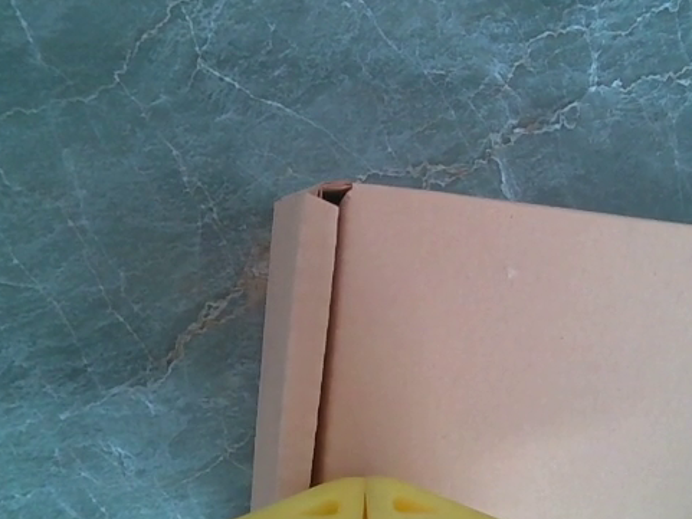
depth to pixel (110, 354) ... 4.6 in
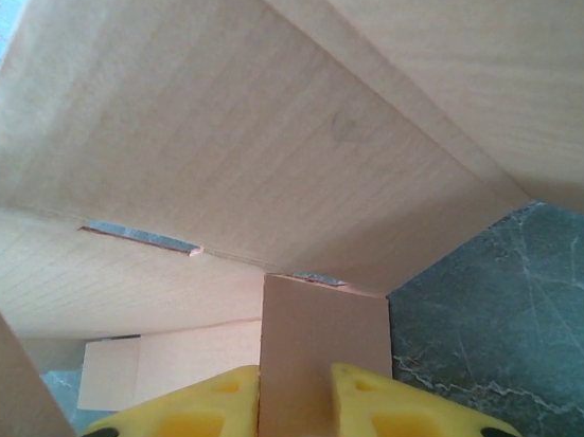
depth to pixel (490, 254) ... 4.0 in
